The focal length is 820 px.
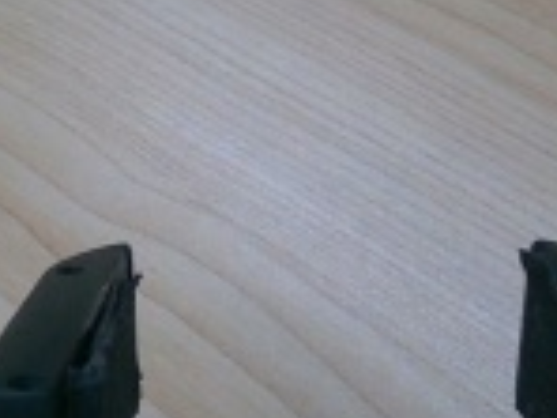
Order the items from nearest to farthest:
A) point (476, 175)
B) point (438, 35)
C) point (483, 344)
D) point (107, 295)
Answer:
point (107, 295) < point (483, 344) < point (476, 175) < point (438, 35)

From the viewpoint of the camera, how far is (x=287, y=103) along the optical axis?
217 mm

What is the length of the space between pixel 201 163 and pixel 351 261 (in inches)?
1.87

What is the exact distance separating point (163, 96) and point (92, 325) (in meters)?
0.147

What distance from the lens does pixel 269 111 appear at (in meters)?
0.216

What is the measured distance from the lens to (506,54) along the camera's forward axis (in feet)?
0.716

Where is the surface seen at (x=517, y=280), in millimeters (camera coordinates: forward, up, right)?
(185, -16, 54)

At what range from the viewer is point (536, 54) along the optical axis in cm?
21.7

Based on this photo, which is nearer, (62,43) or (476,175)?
(476,175)

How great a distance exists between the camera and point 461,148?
205 mm

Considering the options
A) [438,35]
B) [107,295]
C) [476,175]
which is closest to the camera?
[107,295]

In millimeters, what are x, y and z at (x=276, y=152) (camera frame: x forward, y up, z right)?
(210, 14, -1)

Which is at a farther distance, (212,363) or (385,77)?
(385,77)

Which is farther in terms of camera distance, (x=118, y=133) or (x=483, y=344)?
(x=118, y=133)

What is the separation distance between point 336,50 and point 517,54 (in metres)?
0.047

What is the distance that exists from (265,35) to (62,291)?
0.153 meters

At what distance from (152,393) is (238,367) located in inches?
0.79

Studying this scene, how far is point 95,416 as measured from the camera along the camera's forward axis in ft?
0.246

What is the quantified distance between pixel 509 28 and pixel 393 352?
9.8 cm

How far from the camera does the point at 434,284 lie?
18.7 cm

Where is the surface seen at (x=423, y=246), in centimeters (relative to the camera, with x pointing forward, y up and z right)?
(19.2, -0.9, 3.4)

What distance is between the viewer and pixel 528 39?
220mm

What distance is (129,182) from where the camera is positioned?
209 mm
